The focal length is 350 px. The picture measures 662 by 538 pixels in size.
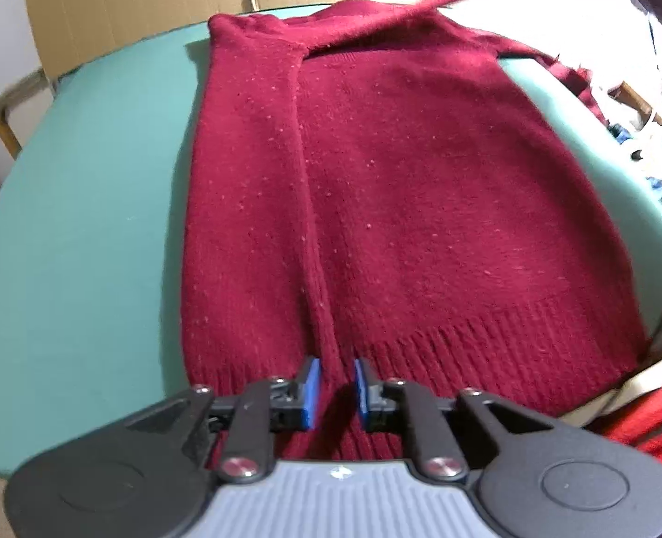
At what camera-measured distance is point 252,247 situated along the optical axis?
0.696ft

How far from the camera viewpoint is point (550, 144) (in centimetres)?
27.1

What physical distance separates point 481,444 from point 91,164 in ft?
1.255

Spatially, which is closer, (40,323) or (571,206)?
(40,323)

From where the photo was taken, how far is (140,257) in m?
0.220

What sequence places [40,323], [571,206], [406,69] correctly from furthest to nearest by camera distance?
[406,69]
[571,206]
[40,323]

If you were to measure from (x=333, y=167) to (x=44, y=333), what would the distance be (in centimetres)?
25.2

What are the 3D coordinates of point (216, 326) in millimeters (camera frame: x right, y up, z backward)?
(-62, -31, -181)

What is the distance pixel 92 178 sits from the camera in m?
0.270

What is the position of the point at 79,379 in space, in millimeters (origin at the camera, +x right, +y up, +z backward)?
(-161, -68, -171)

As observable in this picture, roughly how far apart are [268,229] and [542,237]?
0.639ft

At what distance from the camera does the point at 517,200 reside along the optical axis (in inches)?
9.51

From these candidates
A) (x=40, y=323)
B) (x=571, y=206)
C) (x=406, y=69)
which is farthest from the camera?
(x=406, y=69)

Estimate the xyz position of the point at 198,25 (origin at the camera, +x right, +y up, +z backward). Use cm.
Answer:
(-24.9, 45.4, -49.8)

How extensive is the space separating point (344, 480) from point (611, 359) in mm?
217

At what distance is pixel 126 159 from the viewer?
280 mm

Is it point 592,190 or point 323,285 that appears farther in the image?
point 592,190

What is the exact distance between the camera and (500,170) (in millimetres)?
259

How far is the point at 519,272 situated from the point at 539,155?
0.462 feet

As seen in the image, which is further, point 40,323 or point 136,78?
point 136,78

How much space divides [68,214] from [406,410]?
0.316 m

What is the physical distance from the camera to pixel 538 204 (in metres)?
0.240

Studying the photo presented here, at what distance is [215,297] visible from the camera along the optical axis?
0.623 ft
